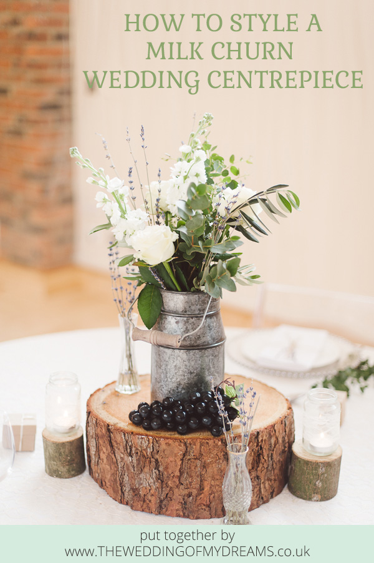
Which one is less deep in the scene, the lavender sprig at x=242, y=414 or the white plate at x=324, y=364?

Pretty sure it's the lavender sprig.

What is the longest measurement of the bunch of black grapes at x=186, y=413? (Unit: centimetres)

Estimated 15.4 centimetres.

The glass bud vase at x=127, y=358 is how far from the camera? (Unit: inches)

Maybe 59.7 inches.

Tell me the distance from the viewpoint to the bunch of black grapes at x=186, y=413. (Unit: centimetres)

The bunch of black grapes at x=186, y=413 sits about 136.4 centimetres away.

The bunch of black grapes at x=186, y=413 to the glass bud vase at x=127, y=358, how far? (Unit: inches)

About 7.4 inches apart.

